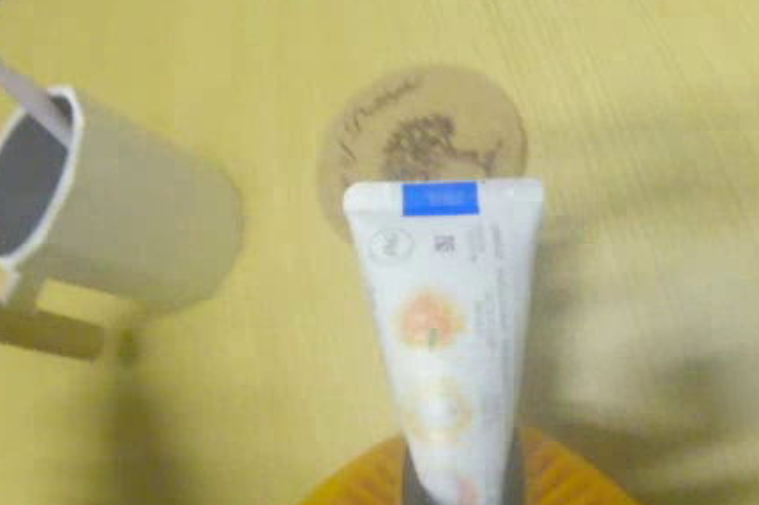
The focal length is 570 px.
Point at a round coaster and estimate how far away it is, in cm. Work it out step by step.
Pixel: (429, 124)
Edges: (319, 174), (512, 102)
Apparent span = sqrt((512 - 319)^2 + (174 - 102)^2) = 206 px
Real span ≈ 9.0 cm
Distance from the camera = focal length * real span / apparent span = 570 * 9.0 / 206 = 24.9 cm
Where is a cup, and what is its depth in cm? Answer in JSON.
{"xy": [108, 216], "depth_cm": 16.8}
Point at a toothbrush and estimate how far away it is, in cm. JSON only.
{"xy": [13, 83], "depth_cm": 14.5}
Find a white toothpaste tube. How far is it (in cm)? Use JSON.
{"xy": [445, 233], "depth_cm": 10.4}
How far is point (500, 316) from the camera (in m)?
0.11
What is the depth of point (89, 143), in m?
0.16
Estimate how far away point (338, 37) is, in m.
0.27
